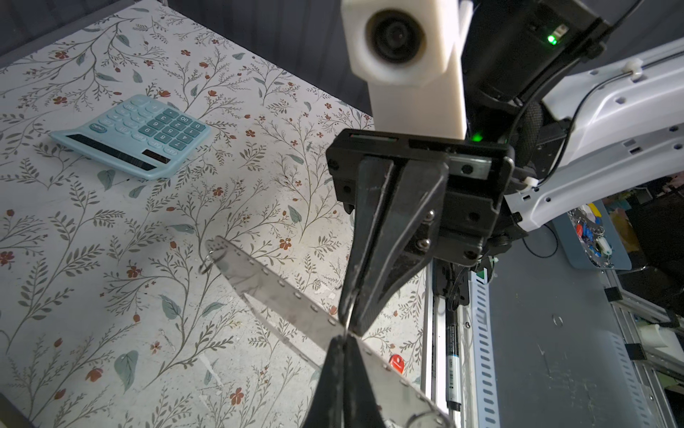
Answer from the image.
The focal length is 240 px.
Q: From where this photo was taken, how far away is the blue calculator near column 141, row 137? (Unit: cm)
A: 33.8
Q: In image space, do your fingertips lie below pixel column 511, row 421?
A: no
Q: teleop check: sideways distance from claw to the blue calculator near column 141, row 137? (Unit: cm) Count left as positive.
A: 27.9
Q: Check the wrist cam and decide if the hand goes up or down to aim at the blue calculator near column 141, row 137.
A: up
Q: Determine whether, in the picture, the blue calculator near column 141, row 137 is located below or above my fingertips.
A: above
